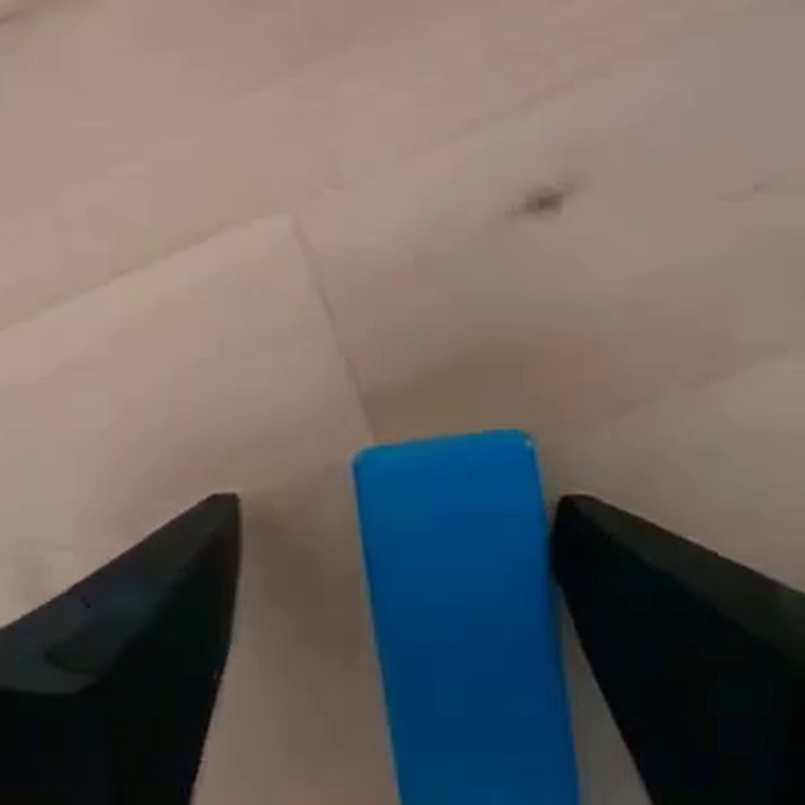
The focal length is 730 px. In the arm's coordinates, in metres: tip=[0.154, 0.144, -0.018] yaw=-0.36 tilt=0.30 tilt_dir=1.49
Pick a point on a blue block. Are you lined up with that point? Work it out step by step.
Blue block: pixel (455, 604)
Where the gripper would land: (397, 536)
Offset right in the image: about 0.007 m
Offset up in the image: about -0.004 m
Image right, in the arm's axes = (cos(yaw), sin(yaw)) = (cos(-0.36), sin(-0.36)) = (0.936, -0.352)
Image up, in the arm's axes = (-sin(yaw), cos(yaw)) = (0.352, 0.936)
Move = offset right * image right + offset up * image up = 0.007 * (0.936, -0.352) + (-0.004) * (0.352, 0.936) = (0.005, -0.006) m
New position = tip + move = (0.154, 0.144) + (0.005, -0.006) = (0.159, 0.138) m
Distance to move = sqrt(0.005^2 + (-0.006)^2) = 0.008 m
Lined up (within 0.02 m)? 0.008 < 0.02, so yes
